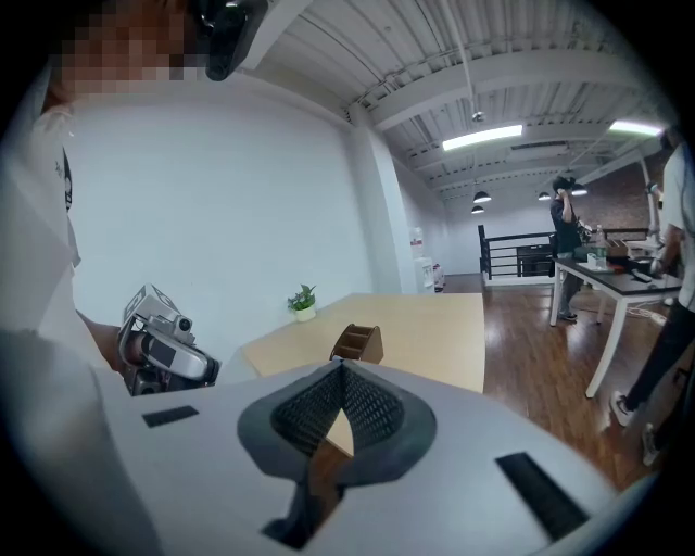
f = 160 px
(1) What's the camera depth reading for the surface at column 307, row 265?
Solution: That's 113.9 centimeters.
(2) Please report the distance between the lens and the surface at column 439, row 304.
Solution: It's about 80.9 centimeters away.
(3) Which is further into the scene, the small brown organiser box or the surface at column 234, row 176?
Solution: My answer is the surface at column 234, row 176.
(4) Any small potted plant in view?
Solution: yep
